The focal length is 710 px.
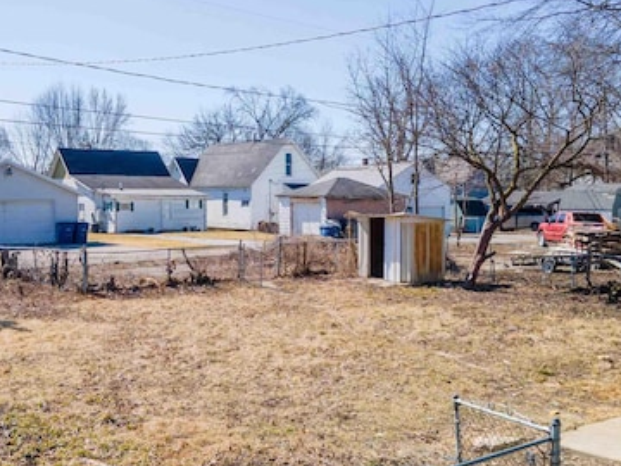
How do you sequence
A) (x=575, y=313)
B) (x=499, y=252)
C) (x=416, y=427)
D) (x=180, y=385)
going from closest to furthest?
(x=416, y=427), (x=180, y=385), (x=575, y=313), (x=499, y=252)

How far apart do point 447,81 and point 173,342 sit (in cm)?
1362

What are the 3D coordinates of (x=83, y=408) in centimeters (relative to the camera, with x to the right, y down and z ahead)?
(-261, 201, 812)

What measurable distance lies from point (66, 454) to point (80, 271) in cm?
1294

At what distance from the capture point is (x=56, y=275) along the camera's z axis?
17.3 metres

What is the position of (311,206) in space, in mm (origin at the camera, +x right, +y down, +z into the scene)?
(25, -1340, 35241)

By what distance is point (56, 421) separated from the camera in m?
7.60

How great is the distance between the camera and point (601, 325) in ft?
45.8

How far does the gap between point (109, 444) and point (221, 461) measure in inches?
48.9

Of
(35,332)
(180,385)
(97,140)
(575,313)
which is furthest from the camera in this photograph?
(97,140)

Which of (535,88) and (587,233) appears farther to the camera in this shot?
(587,233)

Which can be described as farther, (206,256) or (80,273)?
(206,256)

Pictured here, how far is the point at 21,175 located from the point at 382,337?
23248 millimetres

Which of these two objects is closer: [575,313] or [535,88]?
[575,313]

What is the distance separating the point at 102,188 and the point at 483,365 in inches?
1295

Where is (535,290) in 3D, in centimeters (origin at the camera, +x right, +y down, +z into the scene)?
(576, 147, 1840)

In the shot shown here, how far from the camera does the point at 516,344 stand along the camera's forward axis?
12.1 m

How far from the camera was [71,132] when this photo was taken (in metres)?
69.6

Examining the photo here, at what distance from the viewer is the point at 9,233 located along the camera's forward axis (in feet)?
100

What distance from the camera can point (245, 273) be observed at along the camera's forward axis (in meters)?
20.3

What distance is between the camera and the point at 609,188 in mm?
51646

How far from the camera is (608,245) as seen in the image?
76.3ft

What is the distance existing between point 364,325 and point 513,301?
4849 millimetres
